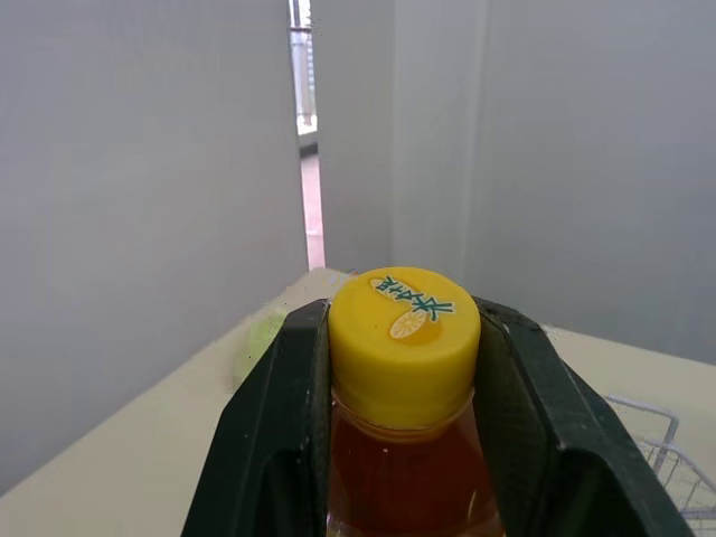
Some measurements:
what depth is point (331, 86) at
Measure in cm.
The camera is 90.1cm from point (331, 86).

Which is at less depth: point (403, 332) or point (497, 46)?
Going with point (403, 332).

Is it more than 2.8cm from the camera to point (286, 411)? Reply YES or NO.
YES

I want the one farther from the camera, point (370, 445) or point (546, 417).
Point (370, 445) is the farther one.

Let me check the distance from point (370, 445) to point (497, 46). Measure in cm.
Close to 89.6cm.

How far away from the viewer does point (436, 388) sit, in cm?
Point (436, 388) sits about 7.7cm away.

